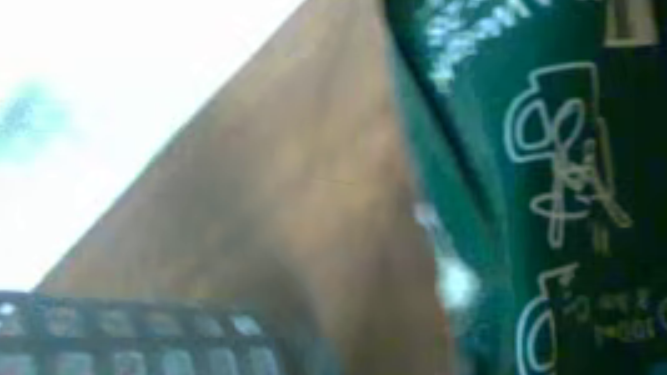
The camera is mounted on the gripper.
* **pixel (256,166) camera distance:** 54.0 centimetres.
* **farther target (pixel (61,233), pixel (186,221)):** Pixel (61,233).
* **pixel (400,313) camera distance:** 41.3 centimetres.
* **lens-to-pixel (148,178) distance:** 67.6 centimetres.
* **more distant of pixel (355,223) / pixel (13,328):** Pixel (355,223).
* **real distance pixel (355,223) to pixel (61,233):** 42.1 centimetres.
